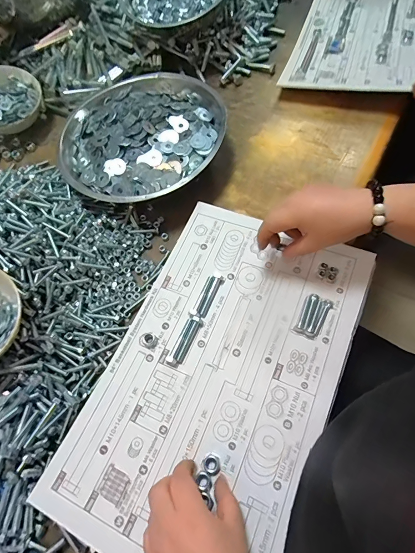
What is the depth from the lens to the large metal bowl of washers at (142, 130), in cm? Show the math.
Opposite edges: (60, 138), (223, 138)
True span across the line of sight ≈ 25.2 cm
Span in pixels = 223 - 60 = 163 px
Focal length ≈ 330 px
Distance from the camera = focal length * true span / span in pixels = 330 * 25.2 / 163 = 51.0 cm
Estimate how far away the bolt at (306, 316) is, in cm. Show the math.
Opposite edges: (315, 294), (299, 333)
True span across the line of sight ≈ 4.8 cm
Span in pixels = sqrt((315 - 299)^2 + (333 - 294)^2) = 42 px
Distance from the camera = focal length * true span / span in pixels = 330 * 4.8 / 42 = 37.7 cm
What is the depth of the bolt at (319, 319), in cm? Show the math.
Opposite edges: (328, 301), (310, 338)
True span across the line of sight ≈ 4.7 cm
Span in pixels = sqrt((328 - 310)^2 + (338 - 301)^2) = 41 px
Distance from the camera = focal length * true span / span in pixels = 330 * 4.7 / 41 = 37.8 cm
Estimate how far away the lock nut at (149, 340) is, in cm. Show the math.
Opposite edges: (139, 340), (158, 340)
True span across the line of sight ≈ 2.2 cm
Span in pixels = 158 - 139 = 19 px
Distance from the camera = focal length * true span / span in pixels = 330 * 2.2 / 19 = 38.2 cm
